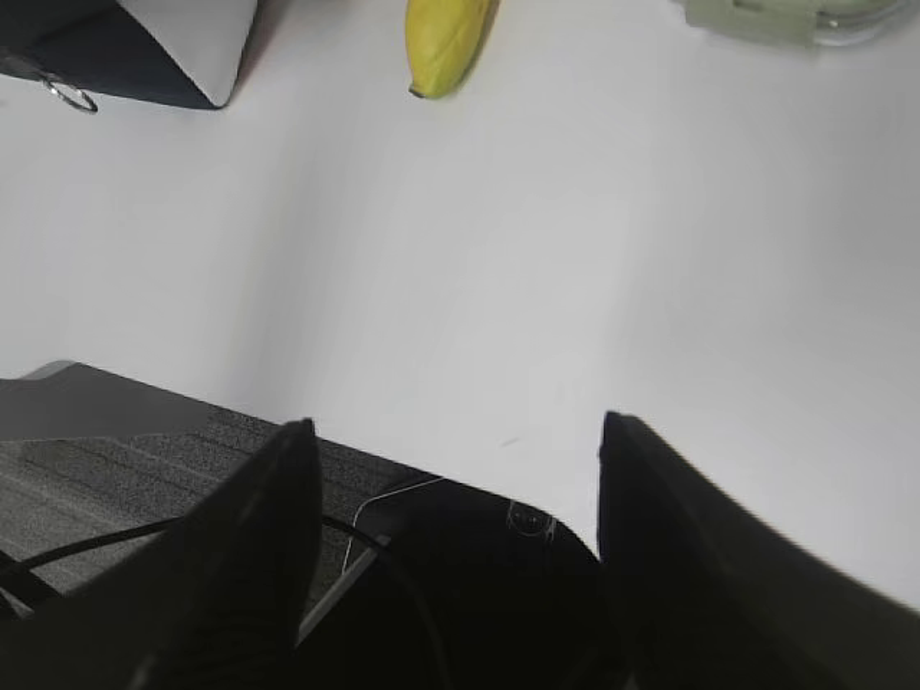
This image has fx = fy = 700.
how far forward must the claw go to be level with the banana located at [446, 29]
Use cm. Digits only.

25.2

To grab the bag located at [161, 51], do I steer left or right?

left

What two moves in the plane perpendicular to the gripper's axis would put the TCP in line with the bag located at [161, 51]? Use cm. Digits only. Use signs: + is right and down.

-14.3, -4.8

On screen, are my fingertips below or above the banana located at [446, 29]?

below

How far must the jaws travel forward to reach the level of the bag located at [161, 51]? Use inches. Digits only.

11.3

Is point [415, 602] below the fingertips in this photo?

yes

